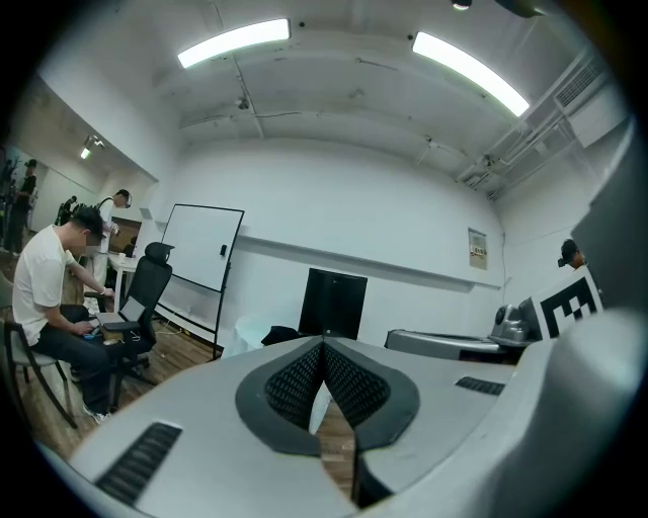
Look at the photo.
Find which of the spot at pixel (203, 140) and the spot at pixel (448, 248) lies farther from the camera.
the spot at pixel (203, 140)
how far between the spot at pixel (203, 140) and the spot at pixel (410, 264)
A rough figure will do.
380cm
How far does the spot at pixel (361, 335) lie from the point of view of this shot? A rough figure will do.
154cm
distance from camera to the spot at pixel (408, 320)? A rough figure will do.
156cm
If I drew a straight line from the spot at pixel (238, 286) to the spot at pixel (448, 248), how long would it be? A rough figure will do.
255cm
Compute the depth of the spot at pixel (238, 286) in camera coordinates. A rough figure will do.
165cm
